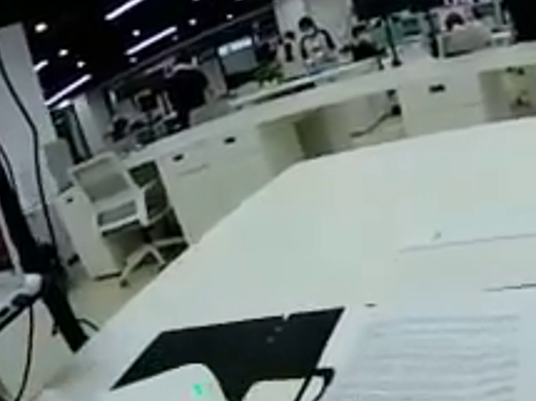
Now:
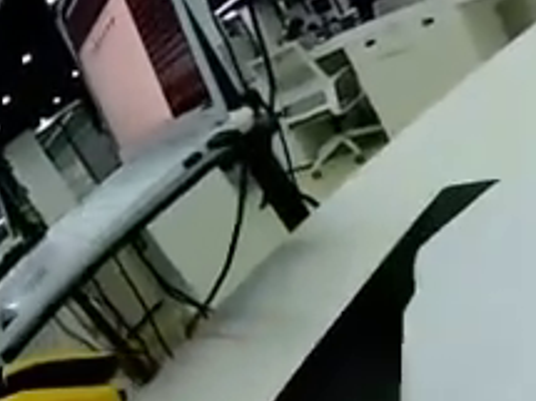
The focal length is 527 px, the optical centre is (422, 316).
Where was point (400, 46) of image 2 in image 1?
[203, 162]
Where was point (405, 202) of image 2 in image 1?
[132, 346]
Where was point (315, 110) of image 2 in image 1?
[126, 220]
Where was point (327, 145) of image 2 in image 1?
[136, 254]
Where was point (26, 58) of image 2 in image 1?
out of view
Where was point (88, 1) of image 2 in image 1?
out of view
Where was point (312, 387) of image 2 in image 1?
out of view
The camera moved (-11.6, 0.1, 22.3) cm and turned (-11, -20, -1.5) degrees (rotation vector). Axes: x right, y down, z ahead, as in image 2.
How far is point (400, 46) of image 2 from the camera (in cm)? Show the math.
In image 1: (203, 162)
Lens distortion: too large to triangulate
Estimated depth: about 242.8 cm
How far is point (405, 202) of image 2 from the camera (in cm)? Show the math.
In image 1: (132, 346)
Lens distortion: too large to triangulate
Estimated depth: about 43.6 cm
